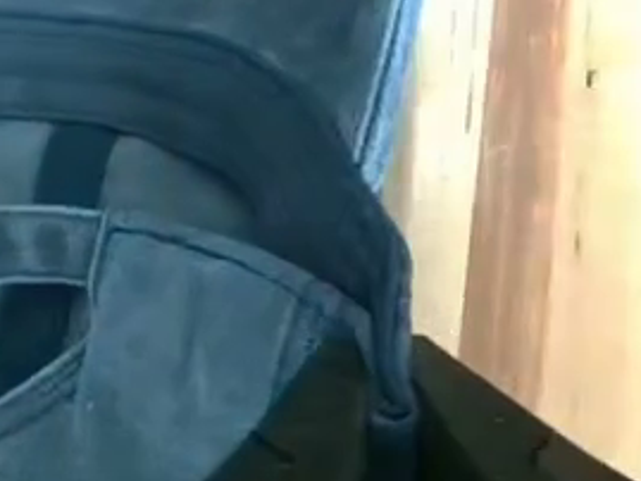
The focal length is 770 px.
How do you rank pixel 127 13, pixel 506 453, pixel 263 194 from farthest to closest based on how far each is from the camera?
pixel 127 13 → pixel 263 194 → pixel 506 453

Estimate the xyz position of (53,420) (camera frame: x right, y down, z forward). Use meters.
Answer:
(-0.045, 0.030, 0.129)

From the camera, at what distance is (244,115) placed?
166 mm

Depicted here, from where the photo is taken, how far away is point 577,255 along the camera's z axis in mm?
181

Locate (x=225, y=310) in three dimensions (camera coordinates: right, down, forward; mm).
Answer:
(-15, 11, 124)

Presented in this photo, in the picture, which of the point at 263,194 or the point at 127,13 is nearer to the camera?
the point at 263,194

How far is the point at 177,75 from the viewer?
176 millimetres

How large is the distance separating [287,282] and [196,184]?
61 mm

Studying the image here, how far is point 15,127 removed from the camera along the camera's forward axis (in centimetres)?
18.5

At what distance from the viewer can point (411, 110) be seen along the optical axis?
20.0cm

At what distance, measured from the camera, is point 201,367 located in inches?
4.84

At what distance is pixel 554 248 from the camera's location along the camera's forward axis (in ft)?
0.599

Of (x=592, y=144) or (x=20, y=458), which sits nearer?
(x=20, y=458)

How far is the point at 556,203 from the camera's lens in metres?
0.187

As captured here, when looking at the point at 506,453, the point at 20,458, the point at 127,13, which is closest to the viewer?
the point at 506,453

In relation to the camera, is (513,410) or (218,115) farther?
(218,115)

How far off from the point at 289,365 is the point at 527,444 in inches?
1.96

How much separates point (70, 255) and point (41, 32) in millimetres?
68

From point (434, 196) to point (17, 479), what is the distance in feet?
0.367

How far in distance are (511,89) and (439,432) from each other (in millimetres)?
141

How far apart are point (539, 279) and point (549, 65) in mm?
60

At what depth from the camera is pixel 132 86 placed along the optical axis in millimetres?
180

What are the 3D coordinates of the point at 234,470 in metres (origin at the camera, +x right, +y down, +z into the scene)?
(-0.007, 0.020, 0.067)
